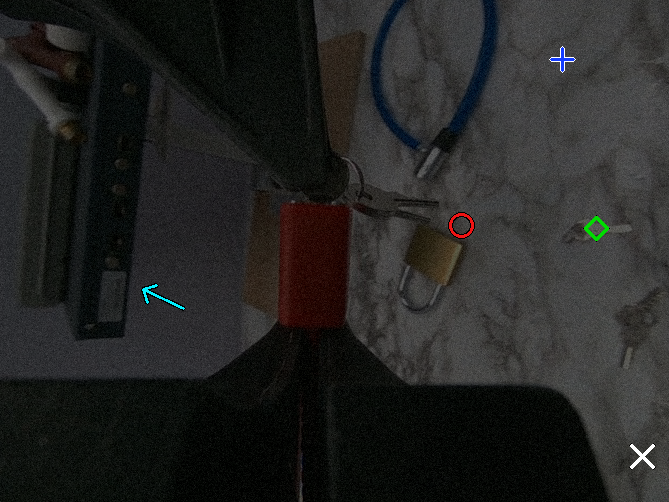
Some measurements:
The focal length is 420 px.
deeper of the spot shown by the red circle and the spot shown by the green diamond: the spot shown by the red circle
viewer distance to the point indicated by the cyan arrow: 690 millimeters
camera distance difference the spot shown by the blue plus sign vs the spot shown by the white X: 64 millimeters
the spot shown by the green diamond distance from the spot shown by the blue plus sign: 165 millimeters
